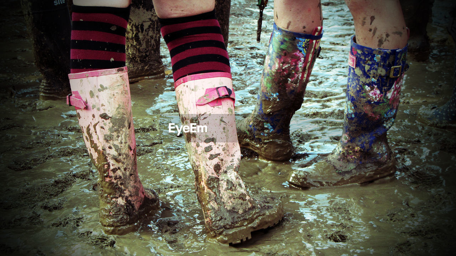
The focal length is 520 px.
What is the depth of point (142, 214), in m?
1.166
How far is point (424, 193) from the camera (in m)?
1.244
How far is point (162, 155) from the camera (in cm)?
150.3
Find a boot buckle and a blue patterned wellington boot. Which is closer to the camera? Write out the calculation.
Boot buckle: pixel (216, 95), depth ≈ 105.9 cm
Blue patterned wellington boot: pixel (362, 121), depth ≈ 134.1 cm
Compare the depths: 105.9 < 134.1
Answer: boot buckle
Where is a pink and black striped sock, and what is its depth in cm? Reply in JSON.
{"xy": [195, 45], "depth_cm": 108.1}
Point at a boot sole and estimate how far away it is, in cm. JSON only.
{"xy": [255, 223], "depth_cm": 109.2}
